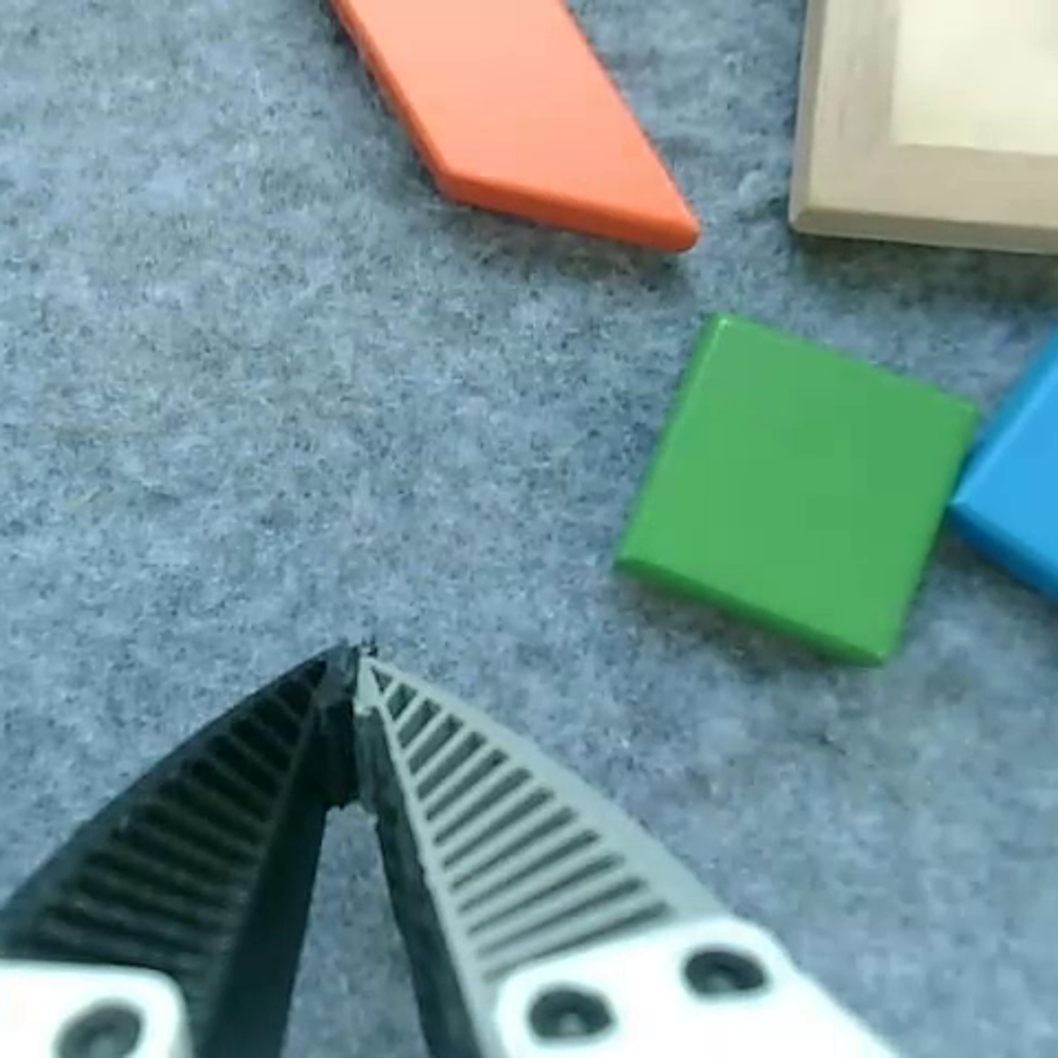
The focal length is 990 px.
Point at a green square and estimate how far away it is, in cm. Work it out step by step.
Position in the image: (790, 508)
Edge pixels: (667, 436), (932, 540)
Apparent size = sqrt((932 - 667)^2 + (540 - 436)^2) = 285 px
Physical size: about 3.4 cm
Depth = focal length * physical size / apparent size = 990 * 3.4 / 285 = 11.8 cm
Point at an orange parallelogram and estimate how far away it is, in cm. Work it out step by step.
Position in the image: (525, 131)
Edge pixels: (433, 172), (602, 68)
Apparent size = sqrt((602 - 433)^2 + (172 - 68)^2) = 198 px
Physical size: about 2.6 cm
Depth = focal length * physical size / apparent size = 990 * 2.6 / 198 = 13.0 cm
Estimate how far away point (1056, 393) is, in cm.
12.4
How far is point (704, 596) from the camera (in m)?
0.125
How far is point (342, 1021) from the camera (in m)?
0.133
